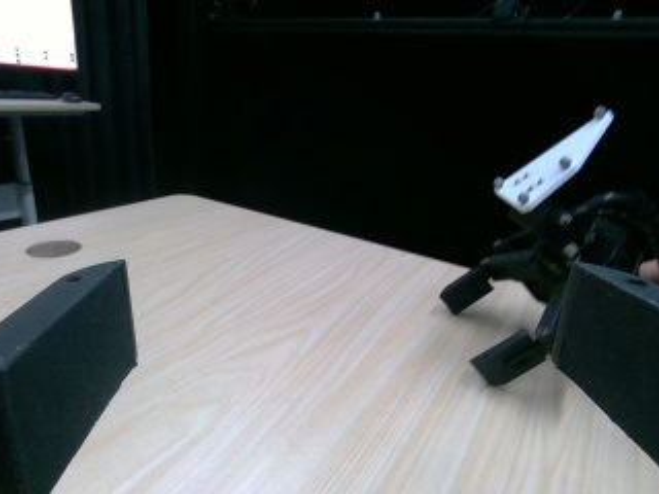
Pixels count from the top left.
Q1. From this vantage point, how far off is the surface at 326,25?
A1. 1.291 metres

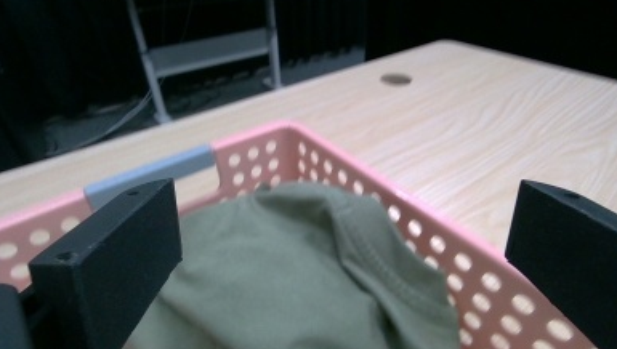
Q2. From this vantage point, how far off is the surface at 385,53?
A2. 1.757 metres

